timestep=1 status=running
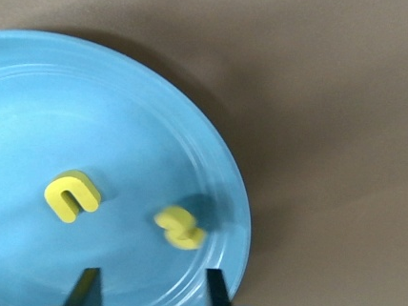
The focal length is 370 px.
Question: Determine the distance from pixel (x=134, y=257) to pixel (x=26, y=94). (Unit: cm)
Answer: 10.3 cm.

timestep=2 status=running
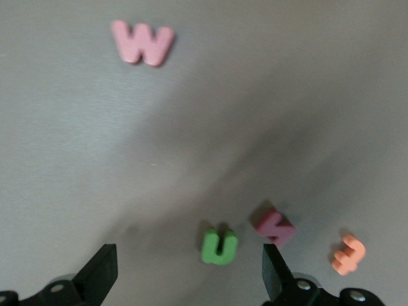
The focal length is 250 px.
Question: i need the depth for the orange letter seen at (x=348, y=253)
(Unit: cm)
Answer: 19.6 cm.

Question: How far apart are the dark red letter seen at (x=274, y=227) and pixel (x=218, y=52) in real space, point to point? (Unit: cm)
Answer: 13.1 cm.

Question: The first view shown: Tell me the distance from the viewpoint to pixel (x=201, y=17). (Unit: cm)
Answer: 16.2 cm.

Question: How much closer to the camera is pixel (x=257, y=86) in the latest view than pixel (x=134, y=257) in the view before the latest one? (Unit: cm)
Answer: 2.9 cm.

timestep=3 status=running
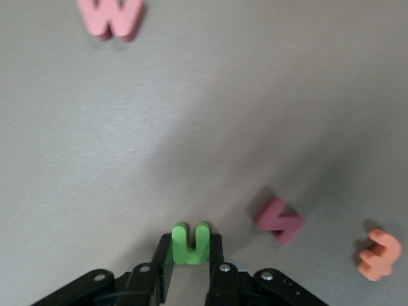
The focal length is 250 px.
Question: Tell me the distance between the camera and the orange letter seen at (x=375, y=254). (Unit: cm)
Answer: 15.5 cm.

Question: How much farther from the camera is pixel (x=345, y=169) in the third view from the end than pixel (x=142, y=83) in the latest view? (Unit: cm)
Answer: 4.6 cm.

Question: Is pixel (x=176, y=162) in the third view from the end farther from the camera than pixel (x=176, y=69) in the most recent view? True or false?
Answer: True.

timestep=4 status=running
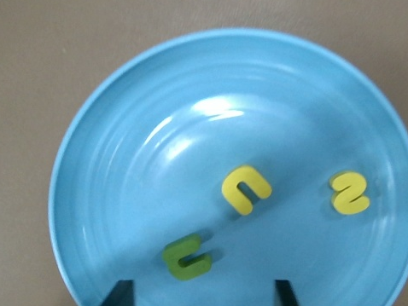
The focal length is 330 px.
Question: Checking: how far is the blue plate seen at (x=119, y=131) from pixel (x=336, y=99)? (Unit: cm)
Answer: 11.6 cm.

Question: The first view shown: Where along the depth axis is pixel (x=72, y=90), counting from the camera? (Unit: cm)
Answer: 16.1 cm.

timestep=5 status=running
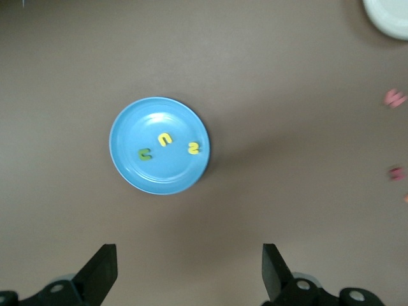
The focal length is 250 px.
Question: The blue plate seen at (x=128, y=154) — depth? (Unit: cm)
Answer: 50.6 cm.

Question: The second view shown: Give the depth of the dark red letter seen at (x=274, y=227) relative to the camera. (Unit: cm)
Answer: 18.4 cm.

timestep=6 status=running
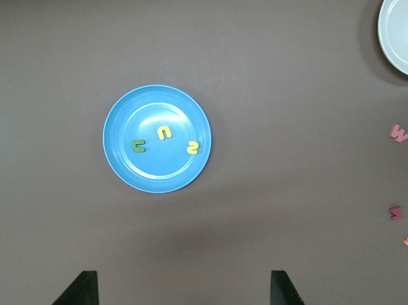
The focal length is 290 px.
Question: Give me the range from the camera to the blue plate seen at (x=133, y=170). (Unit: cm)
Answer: 55.2 cm.

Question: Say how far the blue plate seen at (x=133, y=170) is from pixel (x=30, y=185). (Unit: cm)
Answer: 20.4 cm.

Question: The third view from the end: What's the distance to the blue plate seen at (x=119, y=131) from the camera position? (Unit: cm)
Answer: 18.2 cm.

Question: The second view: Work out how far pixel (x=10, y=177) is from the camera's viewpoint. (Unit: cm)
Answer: 16.3 cm.

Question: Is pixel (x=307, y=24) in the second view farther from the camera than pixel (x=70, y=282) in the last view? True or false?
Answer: False.

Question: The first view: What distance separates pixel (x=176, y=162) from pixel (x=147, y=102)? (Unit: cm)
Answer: 3.4 cm.

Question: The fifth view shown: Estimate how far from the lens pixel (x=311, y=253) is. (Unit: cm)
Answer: 56.6 cm.

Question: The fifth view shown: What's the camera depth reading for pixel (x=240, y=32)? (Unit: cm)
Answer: 44.9 cm.

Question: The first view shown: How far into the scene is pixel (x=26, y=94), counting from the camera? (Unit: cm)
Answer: 16.1 cm.

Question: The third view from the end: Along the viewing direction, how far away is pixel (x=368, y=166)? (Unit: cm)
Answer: 17.5 cm.

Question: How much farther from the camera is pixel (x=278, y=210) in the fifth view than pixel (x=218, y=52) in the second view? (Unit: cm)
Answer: 37.5 cm.

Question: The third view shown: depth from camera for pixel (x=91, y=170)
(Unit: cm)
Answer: 15.3 cm.

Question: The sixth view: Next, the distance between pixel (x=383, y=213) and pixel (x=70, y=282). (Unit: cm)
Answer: 64.2 cm.

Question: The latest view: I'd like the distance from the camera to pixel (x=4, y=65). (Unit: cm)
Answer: 54.3 cm.

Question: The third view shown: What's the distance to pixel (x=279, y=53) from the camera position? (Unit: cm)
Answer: 15.1 cm.

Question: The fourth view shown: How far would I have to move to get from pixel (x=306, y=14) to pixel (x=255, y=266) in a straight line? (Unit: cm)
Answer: 14.5 cm.

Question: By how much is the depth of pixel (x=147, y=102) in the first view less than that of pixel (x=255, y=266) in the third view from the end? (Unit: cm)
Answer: 2.9 cm.

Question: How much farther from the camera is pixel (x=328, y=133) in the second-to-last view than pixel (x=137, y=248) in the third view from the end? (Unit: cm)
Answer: 30.2 cm.

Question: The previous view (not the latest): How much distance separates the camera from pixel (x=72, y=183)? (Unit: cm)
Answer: 53.6 cm.

